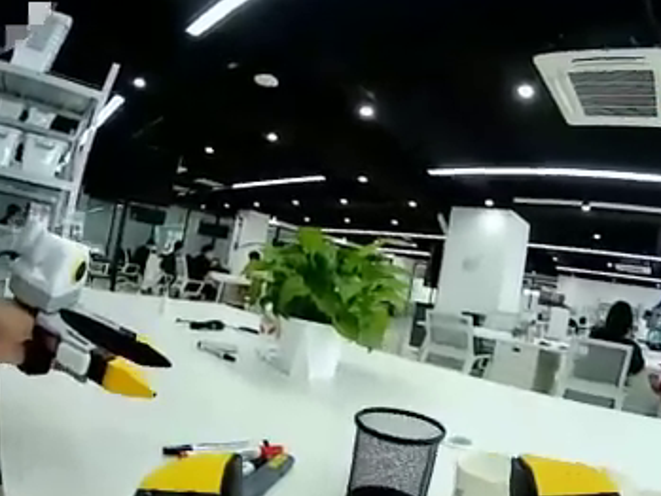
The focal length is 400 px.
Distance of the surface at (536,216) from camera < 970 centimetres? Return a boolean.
True
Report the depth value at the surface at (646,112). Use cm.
198.6 centimetres
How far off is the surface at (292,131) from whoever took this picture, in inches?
185.5 inches
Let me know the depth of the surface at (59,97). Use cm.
200.5 centimetres
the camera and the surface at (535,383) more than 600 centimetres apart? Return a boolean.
False
